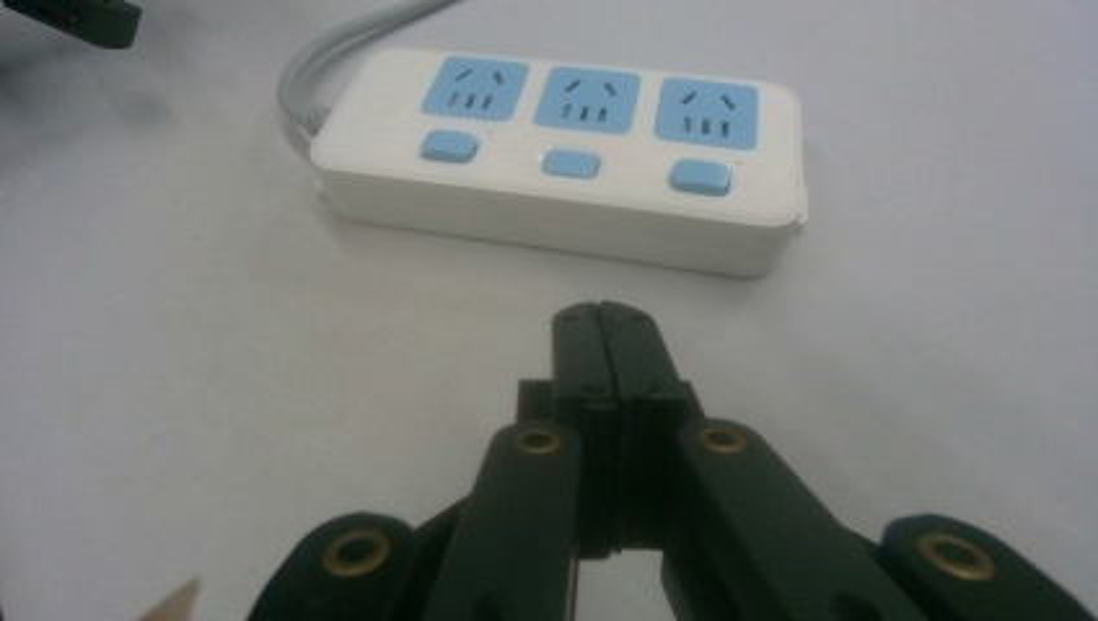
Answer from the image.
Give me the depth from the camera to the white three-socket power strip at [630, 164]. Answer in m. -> about 0.185 m
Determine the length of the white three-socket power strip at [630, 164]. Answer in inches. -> about 6.5 in
